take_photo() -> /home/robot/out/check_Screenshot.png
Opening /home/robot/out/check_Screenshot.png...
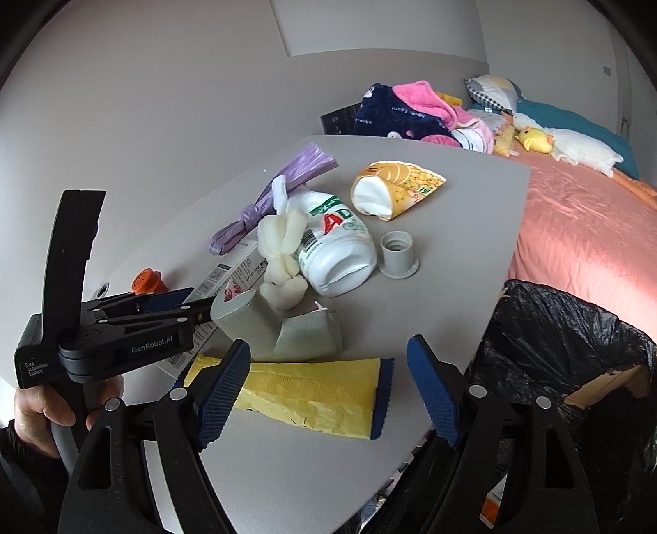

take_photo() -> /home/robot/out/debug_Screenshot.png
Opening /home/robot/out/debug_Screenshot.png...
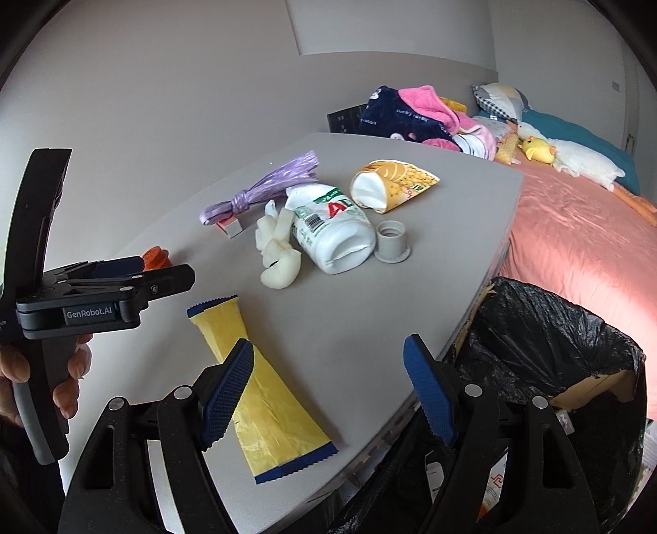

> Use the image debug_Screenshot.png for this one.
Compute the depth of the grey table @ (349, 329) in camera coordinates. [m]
0.173 meters
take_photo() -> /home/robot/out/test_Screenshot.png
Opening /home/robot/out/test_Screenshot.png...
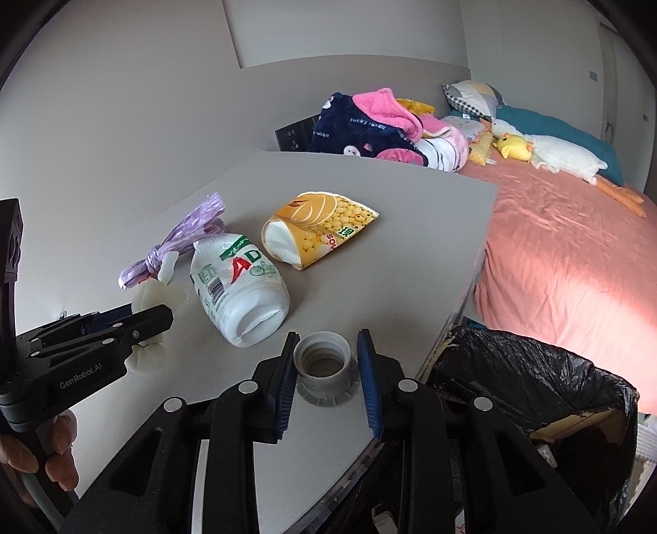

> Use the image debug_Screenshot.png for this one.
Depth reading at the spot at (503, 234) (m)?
0.207 meters
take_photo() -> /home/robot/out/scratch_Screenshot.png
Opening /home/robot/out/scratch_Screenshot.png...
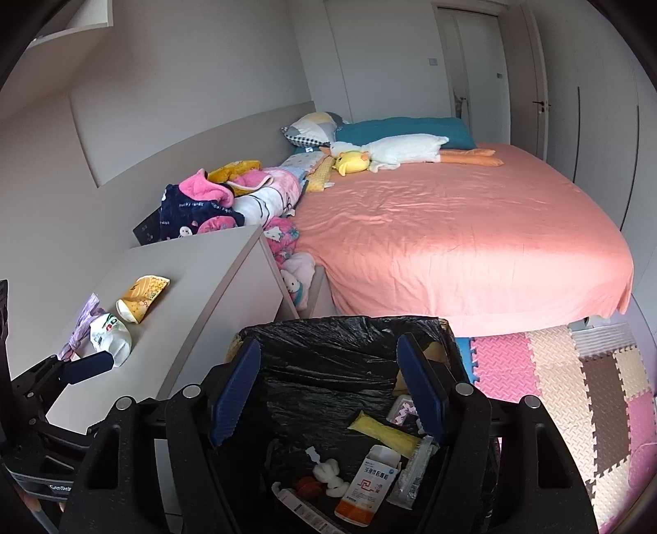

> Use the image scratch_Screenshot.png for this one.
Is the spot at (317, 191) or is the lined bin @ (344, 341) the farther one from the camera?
The spot at (317, 191)
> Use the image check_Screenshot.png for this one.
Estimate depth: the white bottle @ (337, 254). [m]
0.165 meters
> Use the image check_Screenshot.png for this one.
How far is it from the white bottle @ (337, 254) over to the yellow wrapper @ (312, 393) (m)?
0.088 meters
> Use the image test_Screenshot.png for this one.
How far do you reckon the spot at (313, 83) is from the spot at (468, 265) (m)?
0.631 meters
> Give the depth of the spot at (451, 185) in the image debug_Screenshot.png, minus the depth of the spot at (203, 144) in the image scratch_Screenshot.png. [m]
-0.583 meters
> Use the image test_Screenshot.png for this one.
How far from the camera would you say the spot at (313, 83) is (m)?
0.530 meters
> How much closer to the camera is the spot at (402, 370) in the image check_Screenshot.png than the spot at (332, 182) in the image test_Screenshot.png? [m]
0.188 meters
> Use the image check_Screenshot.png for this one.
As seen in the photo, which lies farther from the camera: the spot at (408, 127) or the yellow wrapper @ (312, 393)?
The spot at (408, 127)
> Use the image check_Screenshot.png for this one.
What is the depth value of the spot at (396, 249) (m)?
0.191 meters
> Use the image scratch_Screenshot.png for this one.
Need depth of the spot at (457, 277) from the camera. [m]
0.754 meters
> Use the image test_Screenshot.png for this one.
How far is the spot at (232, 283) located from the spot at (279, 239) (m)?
0.059 meters
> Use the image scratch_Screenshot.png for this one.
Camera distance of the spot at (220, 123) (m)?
0.965 meters
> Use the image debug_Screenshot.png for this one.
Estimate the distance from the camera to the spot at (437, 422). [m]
0.069 meters
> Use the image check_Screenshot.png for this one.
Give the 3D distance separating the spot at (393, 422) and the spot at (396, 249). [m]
0.126 meters
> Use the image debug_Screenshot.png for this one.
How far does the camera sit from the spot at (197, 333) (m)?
0.193 meters
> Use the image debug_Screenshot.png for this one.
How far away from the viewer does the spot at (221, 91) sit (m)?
0.362 meters
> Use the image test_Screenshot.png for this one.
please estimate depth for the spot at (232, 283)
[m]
0.165 meters
